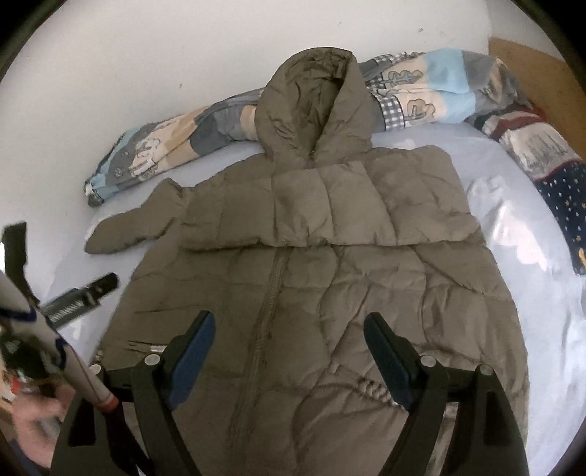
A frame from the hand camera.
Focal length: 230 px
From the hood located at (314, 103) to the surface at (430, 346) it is 0.517 m.
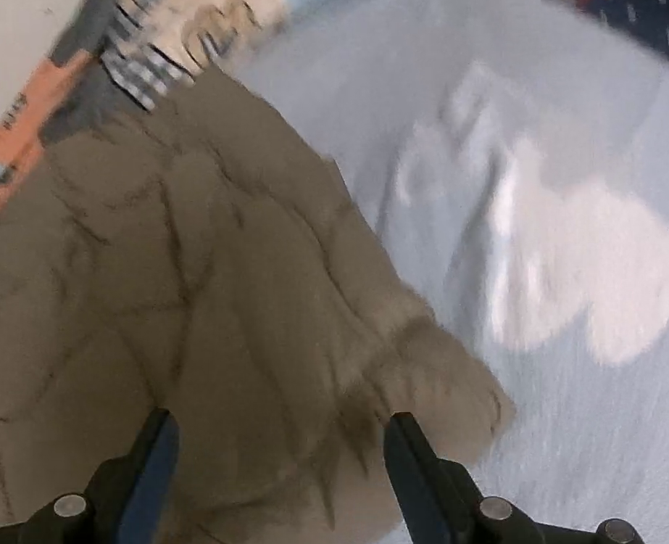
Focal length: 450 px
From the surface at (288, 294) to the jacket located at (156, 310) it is 0.072 m.
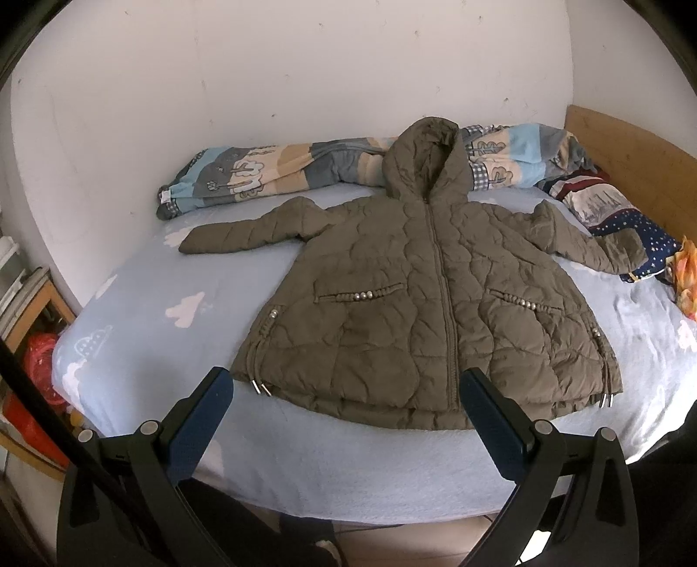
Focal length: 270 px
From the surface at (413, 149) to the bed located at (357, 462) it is 0.734 m.
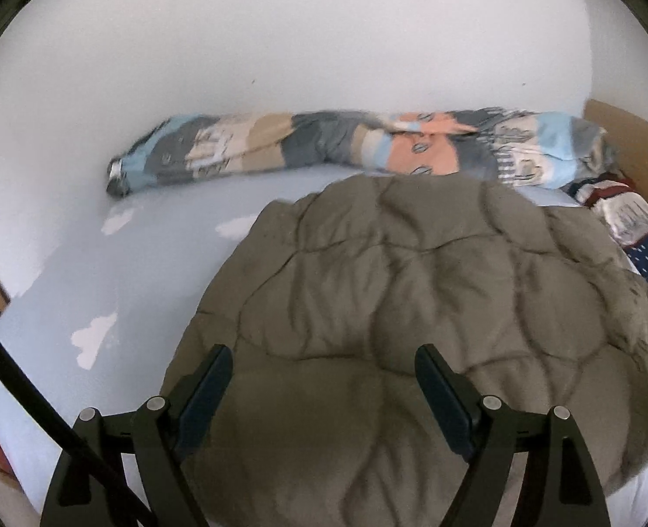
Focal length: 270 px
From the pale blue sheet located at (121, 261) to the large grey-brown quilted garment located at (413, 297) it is 0.497 m.
